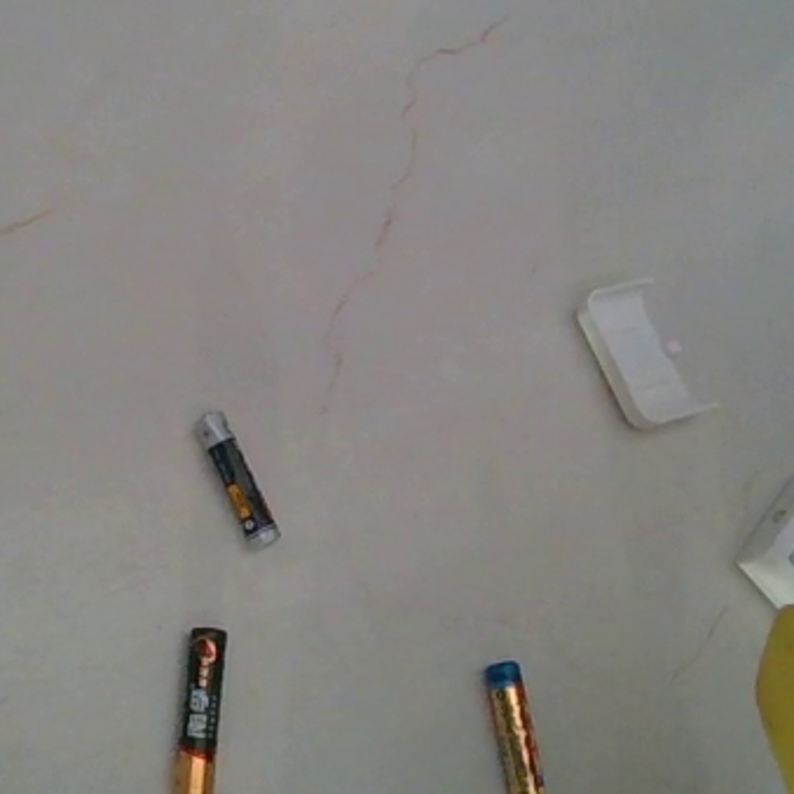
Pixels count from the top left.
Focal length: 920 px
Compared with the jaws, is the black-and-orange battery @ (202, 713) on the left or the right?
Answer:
left
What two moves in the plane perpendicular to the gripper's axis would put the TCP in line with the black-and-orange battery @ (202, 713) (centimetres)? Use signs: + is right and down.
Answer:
-2.3, 12.6
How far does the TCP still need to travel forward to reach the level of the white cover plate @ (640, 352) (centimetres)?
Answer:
24.2
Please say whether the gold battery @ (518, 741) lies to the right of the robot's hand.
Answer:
Yes
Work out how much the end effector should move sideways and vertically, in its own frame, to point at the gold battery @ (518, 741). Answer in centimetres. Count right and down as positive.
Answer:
6.6, 15.4
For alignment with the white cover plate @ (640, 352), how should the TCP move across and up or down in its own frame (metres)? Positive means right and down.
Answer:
0.133, 0.094
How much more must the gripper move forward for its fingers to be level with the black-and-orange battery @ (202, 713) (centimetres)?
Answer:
10.2
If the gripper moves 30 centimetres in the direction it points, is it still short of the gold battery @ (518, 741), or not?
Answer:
No
